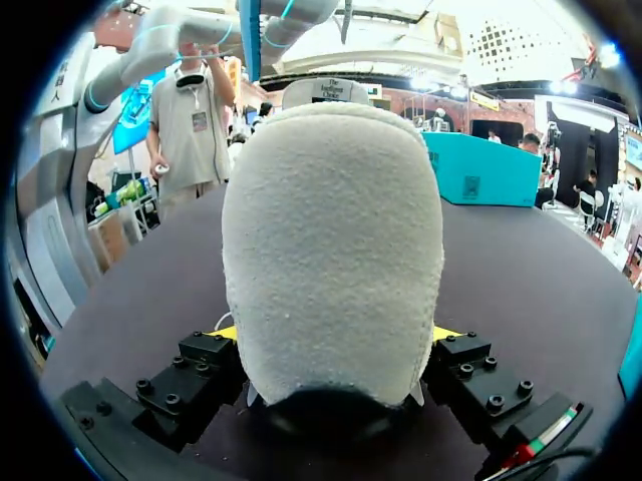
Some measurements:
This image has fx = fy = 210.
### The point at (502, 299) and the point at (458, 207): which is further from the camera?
The point at (458, 207).

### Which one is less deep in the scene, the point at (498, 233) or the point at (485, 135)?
The point at (498, 233).

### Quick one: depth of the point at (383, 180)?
49mm.

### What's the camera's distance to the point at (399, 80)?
4624mm.

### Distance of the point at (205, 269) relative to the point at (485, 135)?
6255mm.

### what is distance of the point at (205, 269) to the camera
209mm.

